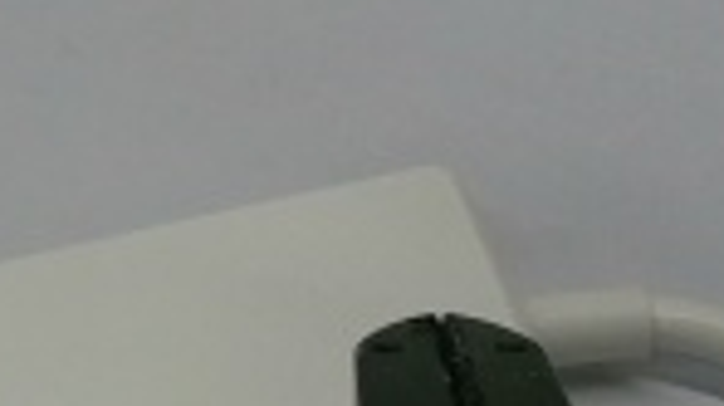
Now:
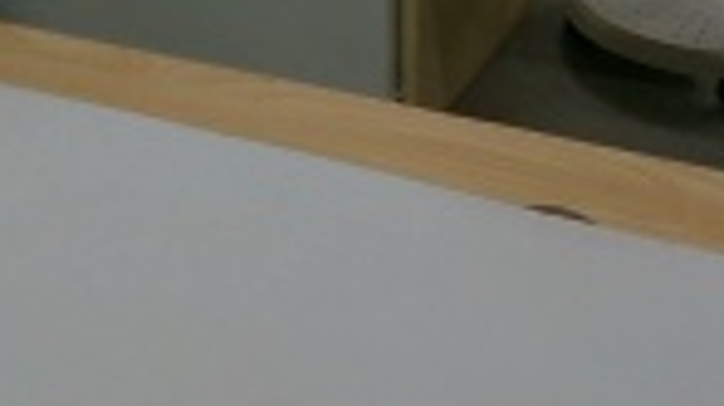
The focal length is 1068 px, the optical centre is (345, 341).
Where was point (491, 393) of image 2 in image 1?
[586, 20]
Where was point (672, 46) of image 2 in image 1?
out of view
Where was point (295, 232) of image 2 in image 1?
out of view
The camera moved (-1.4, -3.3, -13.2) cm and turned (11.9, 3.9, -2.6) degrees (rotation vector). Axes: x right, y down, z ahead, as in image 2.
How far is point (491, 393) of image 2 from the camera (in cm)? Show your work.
Same point in image 1: (586, 20)
Lens distortion: small
With the camera's turn undone = (586, 20) rotated by (-11.9, -3.9, 2.6) degrees = (511, 262)
Parallax in y = 262 - 393 = -131 px
Pixels from centre = 262 - 341 = -79 px
Depth = (focal length × move down - pixels from centre × move ahead) / parallax = (1068 × (-3.3) - (-79) × (-13.2)) / (-131) = (-3524.4 - 1042.8) / (-131) = -4567.2 / (-131) = 34.9 cm
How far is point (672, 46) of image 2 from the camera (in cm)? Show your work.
Same point in image 1: out of view, so can't triangulate
Estimated depth ≈ 173.2 cm
